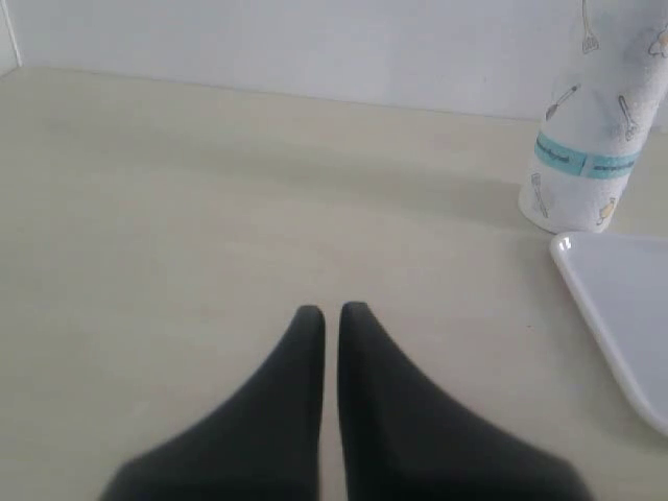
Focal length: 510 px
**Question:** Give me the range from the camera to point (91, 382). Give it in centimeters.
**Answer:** about 28.4 cm

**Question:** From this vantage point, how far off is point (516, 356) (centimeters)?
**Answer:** about 32.1 cm

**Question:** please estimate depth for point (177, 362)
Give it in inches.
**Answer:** about 11.7 in

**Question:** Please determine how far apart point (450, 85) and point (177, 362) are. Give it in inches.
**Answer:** about 18.2 in

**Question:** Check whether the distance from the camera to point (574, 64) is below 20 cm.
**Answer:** no

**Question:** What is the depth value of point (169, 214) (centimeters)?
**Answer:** about 41.6 cm

